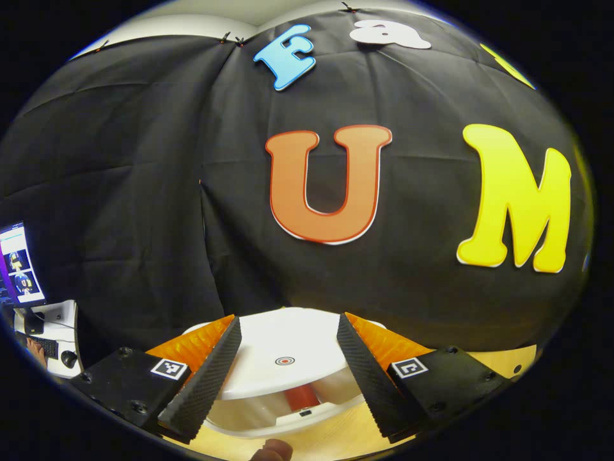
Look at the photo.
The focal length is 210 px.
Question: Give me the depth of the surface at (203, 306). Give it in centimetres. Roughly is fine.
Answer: about 67 cm

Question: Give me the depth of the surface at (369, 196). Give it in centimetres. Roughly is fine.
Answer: about 38 cm

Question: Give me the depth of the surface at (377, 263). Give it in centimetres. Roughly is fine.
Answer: about 40 cm

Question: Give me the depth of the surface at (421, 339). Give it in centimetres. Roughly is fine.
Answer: about 40 cm

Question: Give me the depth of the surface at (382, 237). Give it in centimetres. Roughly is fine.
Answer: about 38 cm

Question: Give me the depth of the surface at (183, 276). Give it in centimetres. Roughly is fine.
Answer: about 62 cm

